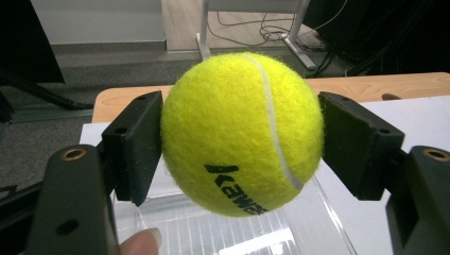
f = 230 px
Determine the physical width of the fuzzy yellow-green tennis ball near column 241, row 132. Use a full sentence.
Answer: The width across the fuzzy yellow-green tennis ball near column 241, row 132 works out to 6.6 centimetres.
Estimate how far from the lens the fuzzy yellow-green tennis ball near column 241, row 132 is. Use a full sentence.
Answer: In this image, the depth of the fuzzy yellow-green tennis ball near column 241, row 132 is roughly 7.8 centimetres.
